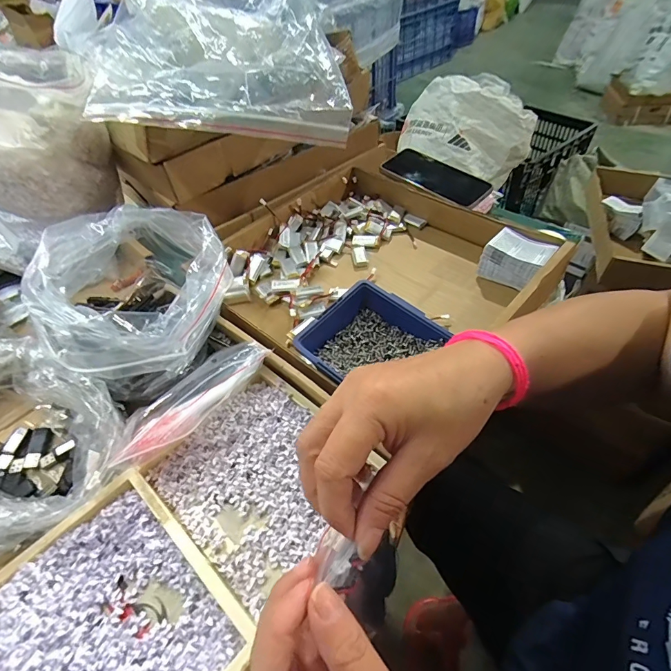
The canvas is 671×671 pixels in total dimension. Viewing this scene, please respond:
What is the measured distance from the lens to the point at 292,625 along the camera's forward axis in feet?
0.56

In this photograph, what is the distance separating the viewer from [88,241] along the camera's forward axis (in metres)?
0.43

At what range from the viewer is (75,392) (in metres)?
0.37

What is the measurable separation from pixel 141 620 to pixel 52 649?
5.8 centimetres

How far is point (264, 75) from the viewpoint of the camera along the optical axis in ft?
1.60

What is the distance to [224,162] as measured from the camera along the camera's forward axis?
0.56m

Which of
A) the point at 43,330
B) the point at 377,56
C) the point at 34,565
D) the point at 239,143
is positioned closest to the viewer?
the point at 34,565

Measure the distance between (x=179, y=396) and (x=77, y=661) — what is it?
0.656 feet

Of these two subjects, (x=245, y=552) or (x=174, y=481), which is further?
(x=174, y=481)

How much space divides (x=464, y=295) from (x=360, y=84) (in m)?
0.38

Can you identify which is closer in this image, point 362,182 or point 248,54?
point 248,54

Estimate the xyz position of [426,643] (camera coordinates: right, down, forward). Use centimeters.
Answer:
(15.1, 50.8, 65.9)

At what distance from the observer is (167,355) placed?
383mm

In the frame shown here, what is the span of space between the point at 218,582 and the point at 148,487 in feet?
0.35

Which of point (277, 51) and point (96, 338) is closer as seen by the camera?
point (96, 338)

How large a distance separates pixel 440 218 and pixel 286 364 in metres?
0.35

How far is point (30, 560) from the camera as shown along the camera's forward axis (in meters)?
0.33

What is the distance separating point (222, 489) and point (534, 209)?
65.20 inches

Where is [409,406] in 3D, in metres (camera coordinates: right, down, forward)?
(0.035, 0.034, 0.191)

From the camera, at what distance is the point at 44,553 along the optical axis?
329mm

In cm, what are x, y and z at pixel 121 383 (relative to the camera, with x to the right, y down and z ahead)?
(-20.9, 4.7, 39.1)

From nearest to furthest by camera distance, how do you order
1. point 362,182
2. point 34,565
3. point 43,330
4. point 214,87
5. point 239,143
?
1. point 34,565
2. point 43,330
3. point 214,87
4. point 239,143
5. point 362,182

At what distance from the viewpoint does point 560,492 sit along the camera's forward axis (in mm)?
1153
